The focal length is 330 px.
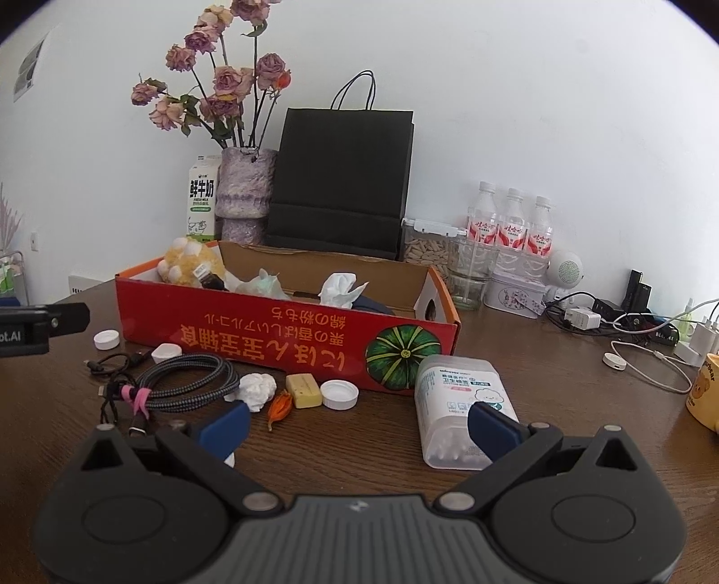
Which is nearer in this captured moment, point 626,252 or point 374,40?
point 374,40

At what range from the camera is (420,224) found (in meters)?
0.561

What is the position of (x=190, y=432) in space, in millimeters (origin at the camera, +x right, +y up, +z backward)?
(-51, -32, -87)

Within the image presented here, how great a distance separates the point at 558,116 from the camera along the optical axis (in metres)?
0.520

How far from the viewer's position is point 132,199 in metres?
0.774

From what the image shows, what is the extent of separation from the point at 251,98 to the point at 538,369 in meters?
0.715

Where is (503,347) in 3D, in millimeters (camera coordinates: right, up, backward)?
(184, -30, -404)

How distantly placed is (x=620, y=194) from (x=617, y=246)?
12.3 centimetres

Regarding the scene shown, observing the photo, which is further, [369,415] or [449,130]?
[449,130]

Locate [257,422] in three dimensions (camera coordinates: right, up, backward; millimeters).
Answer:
(-73, -69, -221)

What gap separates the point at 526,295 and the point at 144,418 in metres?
0.572

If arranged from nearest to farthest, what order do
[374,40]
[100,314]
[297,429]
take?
[297,429] < [100,314] < [374,40]

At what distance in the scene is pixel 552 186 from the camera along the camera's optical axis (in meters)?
0.578

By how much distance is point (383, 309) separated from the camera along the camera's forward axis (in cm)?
37.0

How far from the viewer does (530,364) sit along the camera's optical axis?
14.45 inches

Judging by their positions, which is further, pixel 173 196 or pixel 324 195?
pixel 173 196

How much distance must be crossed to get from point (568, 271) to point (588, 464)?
64.0 centimetres

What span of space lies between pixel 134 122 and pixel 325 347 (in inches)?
39.25

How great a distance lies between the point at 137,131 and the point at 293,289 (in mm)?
793

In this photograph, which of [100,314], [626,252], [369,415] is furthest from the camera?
[626,252]

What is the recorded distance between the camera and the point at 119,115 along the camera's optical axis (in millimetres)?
684

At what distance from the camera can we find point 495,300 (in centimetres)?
55.9

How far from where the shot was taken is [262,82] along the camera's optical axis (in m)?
0.467
